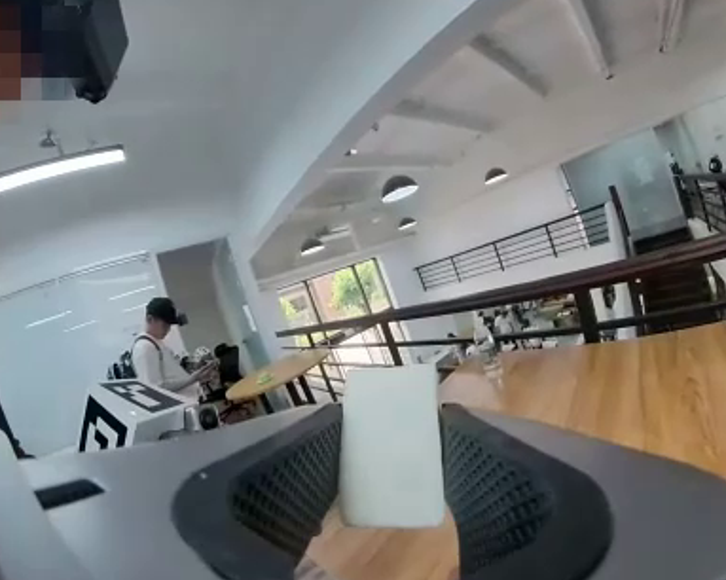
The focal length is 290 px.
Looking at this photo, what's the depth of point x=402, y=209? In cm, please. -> The depth is 691.2 cm.
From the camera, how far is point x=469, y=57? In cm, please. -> It's 296.4 cm away.
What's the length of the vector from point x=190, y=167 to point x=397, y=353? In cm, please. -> Straight line: 315.8 cm.
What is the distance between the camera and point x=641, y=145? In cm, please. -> Roughly 334.1 cm from the viewpoint.
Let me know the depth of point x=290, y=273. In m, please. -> That's 5.812 m.
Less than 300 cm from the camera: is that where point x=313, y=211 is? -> No.
